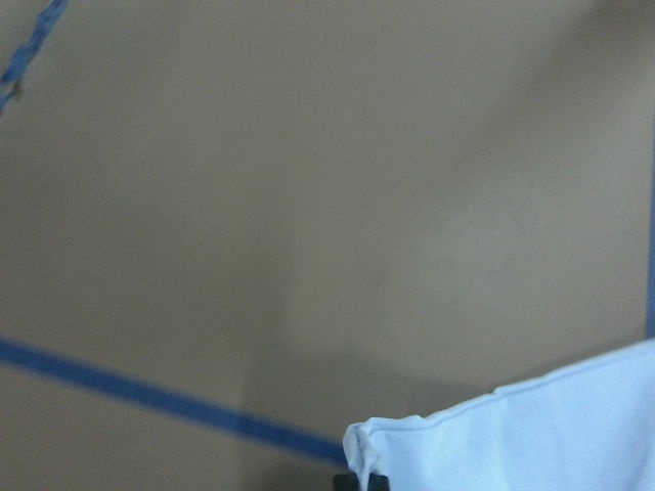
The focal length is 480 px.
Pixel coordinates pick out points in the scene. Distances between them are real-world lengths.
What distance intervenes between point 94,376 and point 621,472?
27.8 cm

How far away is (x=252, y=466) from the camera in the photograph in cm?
22.3

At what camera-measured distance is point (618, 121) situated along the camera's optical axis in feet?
1.088

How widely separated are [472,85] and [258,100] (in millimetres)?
142

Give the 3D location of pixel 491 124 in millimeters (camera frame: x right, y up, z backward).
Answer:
(106, 81, -309)

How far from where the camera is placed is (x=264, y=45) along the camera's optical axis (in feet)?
0.959

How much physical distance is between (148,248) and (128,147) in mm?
58

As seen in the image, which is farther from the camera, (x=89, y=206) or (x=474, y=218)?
(x=474, y=218)

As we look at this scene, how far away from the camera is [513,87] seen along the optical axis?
1.056 ft

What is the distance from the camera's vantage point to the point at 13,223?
0.767 feet

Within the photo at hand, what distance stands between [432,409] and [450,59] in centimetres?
22.3

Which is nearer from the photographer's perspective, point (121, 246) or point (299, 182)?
point (121, 246)

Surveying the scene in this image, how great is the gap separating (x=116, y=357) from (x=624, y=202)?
319 millimetres

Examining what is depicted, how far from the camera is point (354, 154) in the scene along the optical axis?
28.3cm

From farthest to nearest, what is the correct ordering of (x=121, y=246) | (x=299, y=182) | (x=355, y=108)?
(x=355, y=108)
(x=299, y=182)
(x=121, y=246)

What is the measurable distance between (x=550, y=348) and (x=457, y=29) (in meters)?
0.218

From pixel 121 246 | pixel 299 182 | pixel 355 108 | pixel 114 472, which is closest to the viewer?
pixel 114 472

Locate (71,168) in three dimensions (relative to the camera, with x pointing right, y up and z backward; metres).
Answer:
(-0.134, 0.042, -0.247)

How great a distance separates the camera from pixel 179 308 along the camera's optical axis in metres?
0.238

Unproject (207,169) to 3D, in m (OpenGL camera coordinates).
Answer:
(-0.066, 0.044, -0.262)

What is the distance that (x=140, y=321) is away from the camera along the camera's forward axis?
9.14 inches

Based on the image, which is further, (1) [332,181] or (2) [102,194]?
(1) [332,181]

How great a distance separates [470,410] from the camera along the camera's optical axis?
0.250 metres
